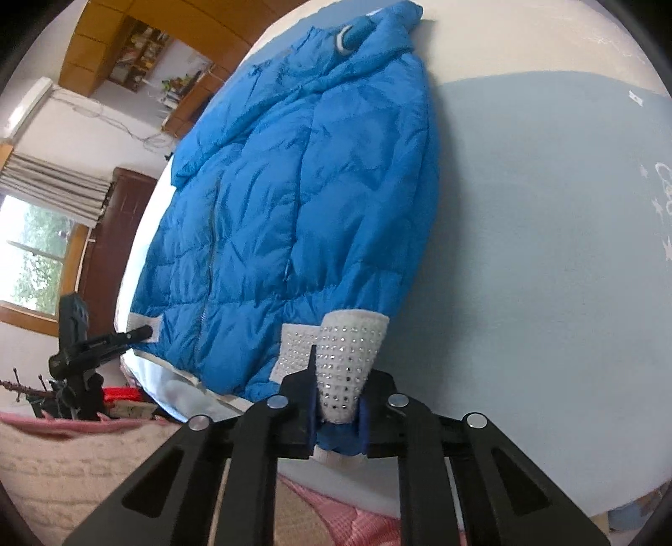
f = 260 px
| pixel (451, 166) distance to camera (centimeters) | 14 |
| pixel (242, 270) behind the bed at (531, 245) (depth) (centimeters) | 7 |
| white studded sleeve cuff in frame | Yes |
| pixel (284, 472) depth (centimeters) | 18 |
